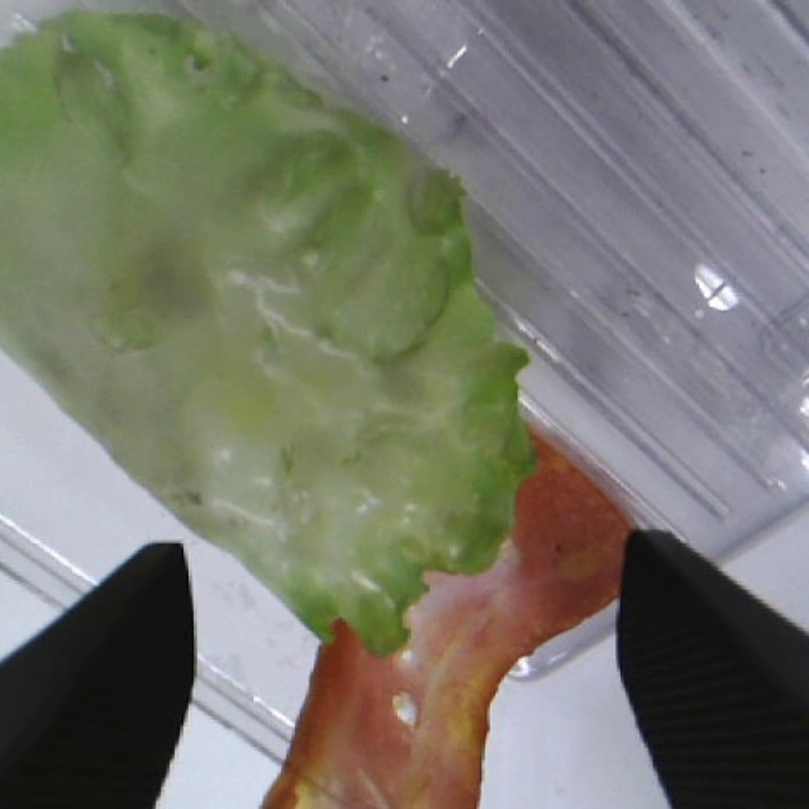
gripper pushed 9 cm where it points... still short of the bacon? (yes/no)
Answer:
No
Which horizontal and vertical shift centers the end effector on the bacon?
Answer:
0.9 cm right; 5.1 cm down
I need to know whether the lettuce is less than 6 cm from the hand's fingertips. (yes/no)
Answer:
Yes
